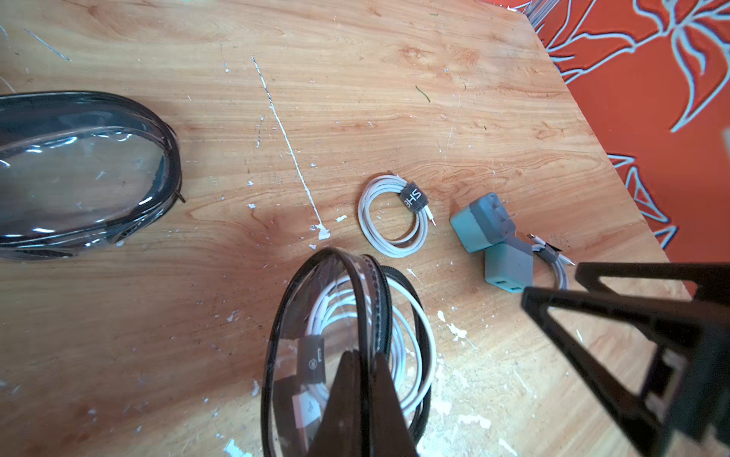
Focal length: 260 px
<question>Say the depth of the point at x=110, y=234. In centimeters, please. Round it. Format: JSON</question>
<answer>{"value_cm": 14}</answer>
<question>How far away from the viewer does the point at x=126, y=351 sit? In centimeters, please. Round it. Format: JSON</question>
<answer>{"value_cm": 14}</answer>
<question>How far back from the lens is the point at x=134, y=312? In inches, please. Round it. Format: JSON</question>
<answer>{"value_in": 6}</answer>
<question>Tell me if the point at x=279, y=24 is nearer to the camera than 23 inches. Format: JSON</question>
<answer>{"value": true}</answer>
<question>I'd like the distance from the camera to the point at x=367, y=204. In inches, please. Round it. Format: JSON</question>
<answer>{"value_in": 9}</answer>
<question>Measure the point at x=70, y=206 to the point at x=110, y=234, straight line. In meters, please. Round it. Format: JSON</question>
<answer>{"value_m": 0.04}</answer>
